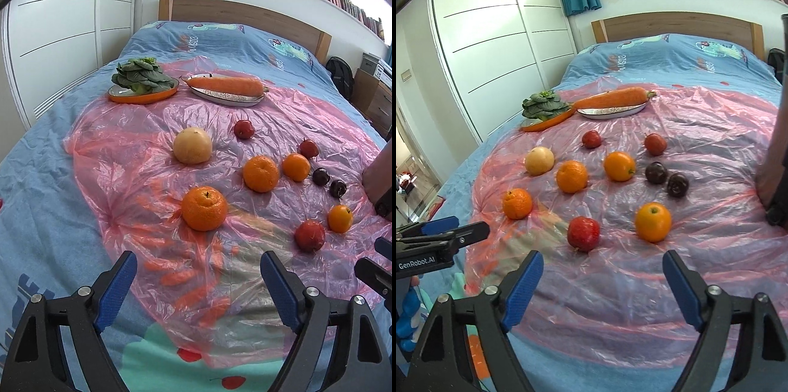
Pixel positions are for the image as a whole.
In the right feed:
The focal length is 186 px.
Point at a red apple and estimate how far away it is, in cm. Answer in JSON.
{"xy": [583, 234], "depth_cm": 17.7}
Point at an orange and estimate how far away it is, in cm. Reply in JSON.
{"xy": [653, 222], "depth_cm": 16.6}
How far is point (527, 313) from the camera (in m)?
0.15
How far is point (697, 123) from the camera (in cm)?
27.9
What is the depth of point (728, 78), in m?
0.59
